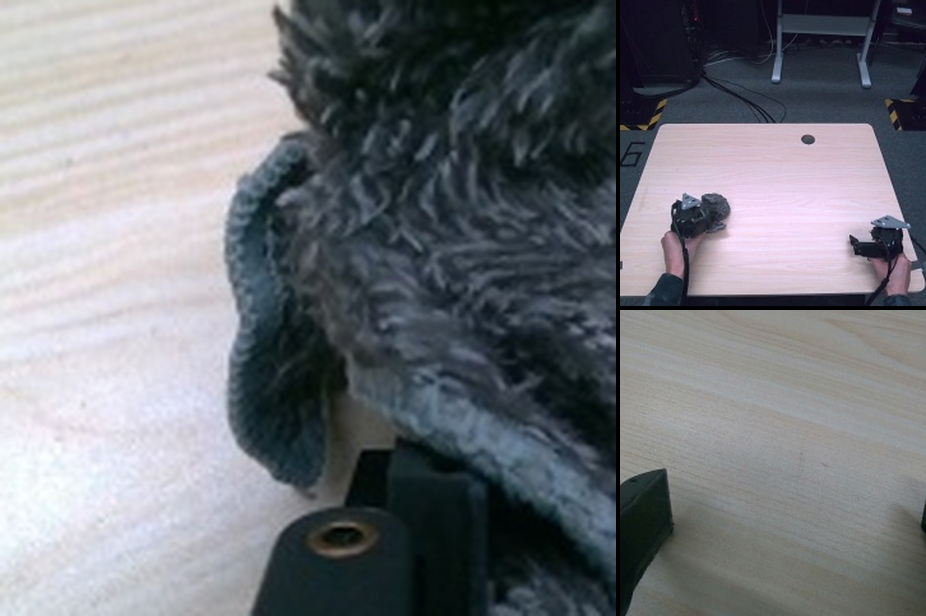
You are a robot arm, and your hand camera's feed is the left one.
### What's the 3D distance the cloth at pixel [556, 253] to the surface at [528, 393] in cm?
1.5

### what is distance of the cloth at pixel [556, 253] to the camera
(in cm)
8.2

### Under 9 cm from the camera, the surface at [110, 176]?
No.

